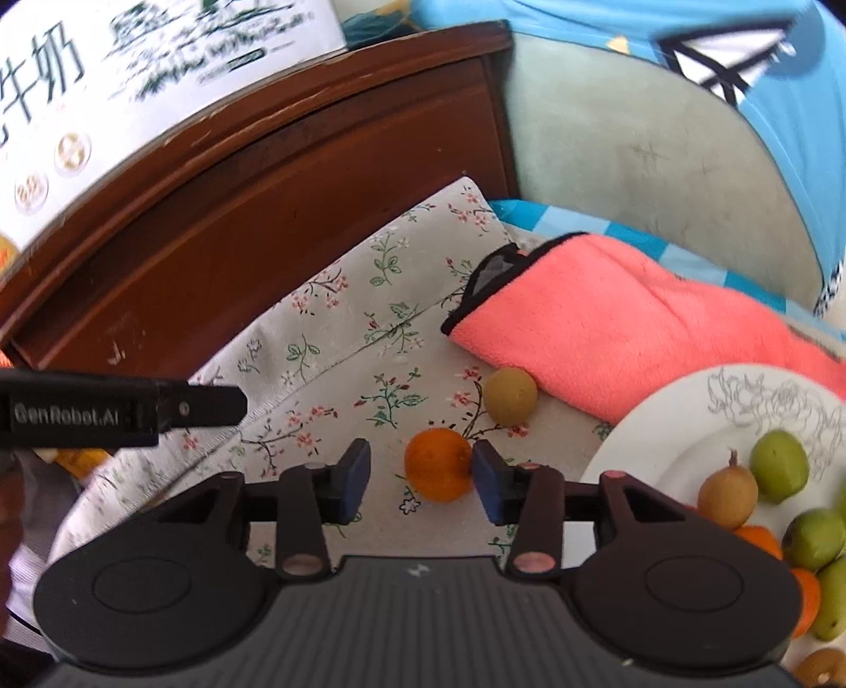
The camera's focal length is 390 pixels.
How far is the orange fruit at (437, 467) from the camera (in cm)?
15.3
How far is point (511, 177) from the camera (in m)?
0.37
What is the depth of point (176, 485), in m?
0.23
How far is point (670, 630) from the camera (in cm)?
3.6
